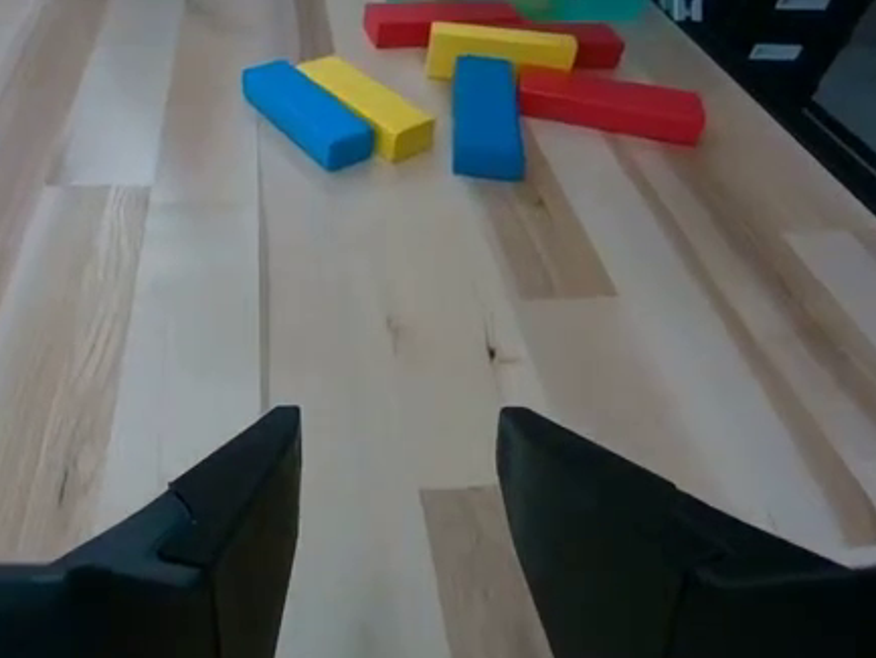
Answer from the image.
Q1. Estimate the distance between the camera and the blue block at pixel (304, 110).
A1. 11.5 inches

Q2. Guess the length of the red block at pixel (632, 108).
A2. 3.6 inches

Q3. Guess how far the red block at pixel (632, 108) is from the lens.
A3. 12.5 inches

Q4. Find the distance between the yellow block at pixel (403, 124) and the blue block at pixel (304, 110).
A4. 1.8 inches

